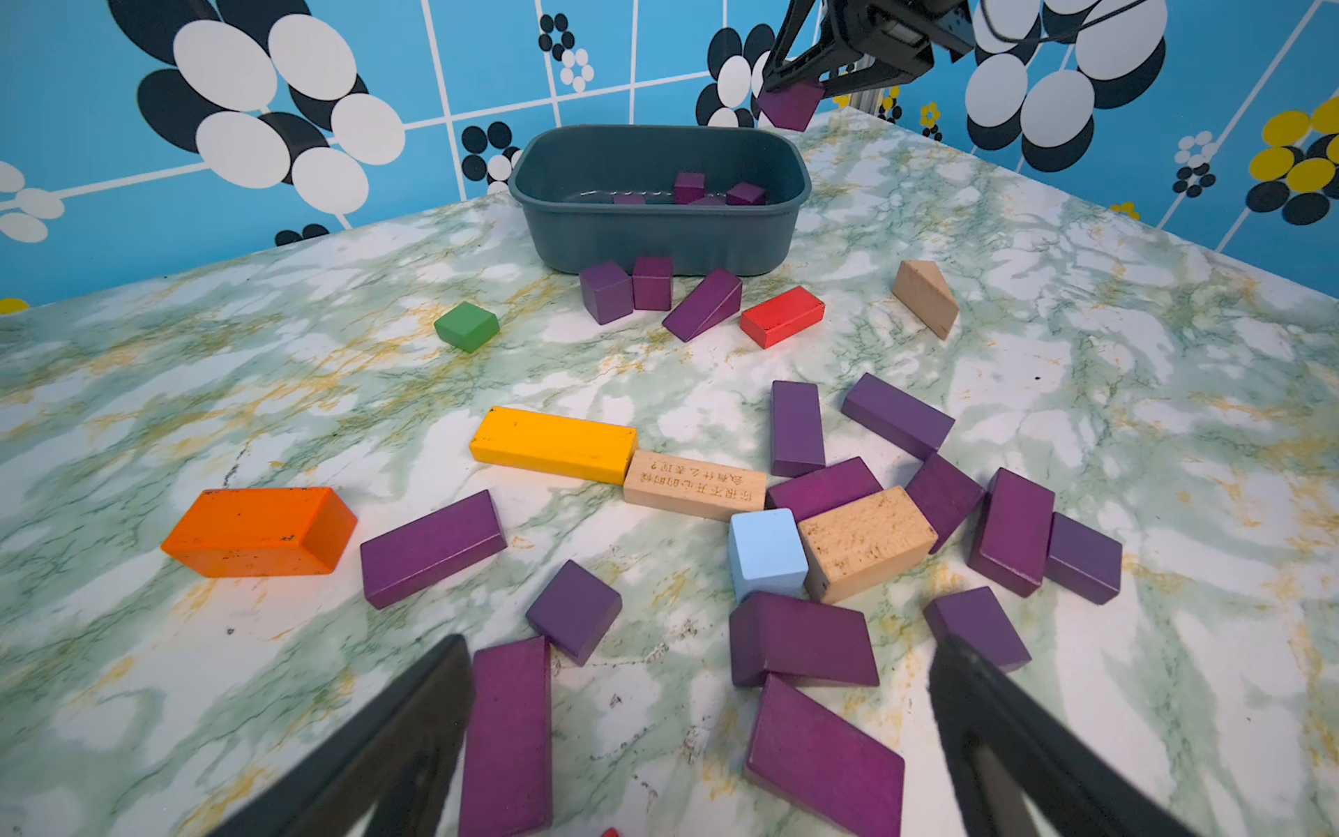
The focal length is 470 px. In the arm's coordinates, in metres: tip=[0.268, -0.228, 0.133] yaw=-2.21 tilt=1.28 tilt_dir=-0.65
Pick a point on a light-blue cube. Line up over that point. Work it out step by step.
Light-blue cube: at (769, 565)
Where the gripper would land: (684, 781)
Gap right in the picture ≈ 0.036 m
Gap up in the picture ≈ 0.067 m
Picture right, in the arm's axes = (cos(yaw), sin(yaw)) = (cos(-2.21), sin(-2.21)) = (-0.597, -0.803)
Picture up, in the arm's axes = (-sin(yaw), cos(yaw)) = (0.803, -0.597)
Move = gap right × picture right + gap up × picture up = 0.036 × (-0.597, -0.803) + 0.067 × (0.803, -0.597) = (0.032, -0.069) m
Target = tip + move = (0.268, -0.228) + (0.032, -0.069) = (0.300, -0.297) m
Distance to move = √(0.032² + (-0.069)²) = 0.076 m
Already lined up (within 0.02 m)? 0.076 ≥ 0.02, so no
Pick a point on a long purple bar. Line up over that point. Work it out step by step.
Long purple bar: at (425, 550)
Where the gripper would land: (684, 781)
Gap right in the picture ≈ -0.124 m
Gap up in the picture ≈ 0.080 m
Picture right, in the arm's axes = (cos(yaw), sin(yaw)) = (cos(-2.21), sin(-2.21)) = (-0.597, -0.803)
Picture up, in the arm's axes = (-sin(yaw), cos(yaw)) = (0.803, -0.597)
Move = gap right × picture right + gap up × picture up = -0.124 × (-0.597, -0.803) + 0.080 × (0.803, -0.597) = (0.138, 0.052) m
Target = tip + move = (0.268, -0.228) + (0.138, 0.052) = (0.406, -0.176) m
Distance to move = √(0.138² + 0.052²) = 0.147 m
Already lined up (within 0.02 m)? 0.147 ≥ 0.02, so no
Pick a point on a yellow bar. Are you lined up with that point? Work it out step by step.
Yellow bar: at (560, 446)
Where the gripper would land: (684, 781)
Gap right in the picture ≈ -0.072 m
Gap up in the picture ≈ 0.141 m
Picture right, in the arm's axes = (cos(yaw), sin(yaw)) = (cos(-2.21), sin(-2.21)) = (-0.597, -0.803)
Picture up, in the arm's axes = (-sin(yaw), cos(yaw)) = (0.803, -0.597)
Move = gap right × picture right + gap up × picture up = -0.072 × (-0.597, -0.803) + 0.141 × (0.803, -0.597) = (0.156, -0.026) m
Target = tip + move = (0.268, -0.228) + (0.156, -0.026) = (0.424, -0.254) m
Distance to move = √(0.156² + (-0.026)²) = 0.158 m
Lined up (within 0.02 m)? 0.158 ≥ 0.02, so no
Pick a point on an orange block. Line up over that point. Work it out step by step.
Orange block: at (244, 533)
Where the gripper would land: (684, 781)
Gap right in the picture ≈ -0.199 m
Gap up in the picture ≈ 0.078 m
Picture right, in the arm's axes = (cos(yaw), sin(yaw)) = (cos(-2.21), sin(-2.21)) = (-0.597, -0.803)
Picture up, in the arm's axes = (-sin(yaw), cos(yaw)) = (0.803, -0.597)
Move = gap right × picture right + gap up × picture up = -0.199 × (-0.597, -0.803) + 0.078 × (0.803, -0.597) = (0.181, 0.113) m
Target = tip + move = (0.268, -0.228) + (0.181, 0.113) = (0.449, -0.115) m
Distance to move = √(0.181² + 0.113²) = 0.213 m
Already lined up (within 0.02 m)? 0.213 ≥ 0.02, so no
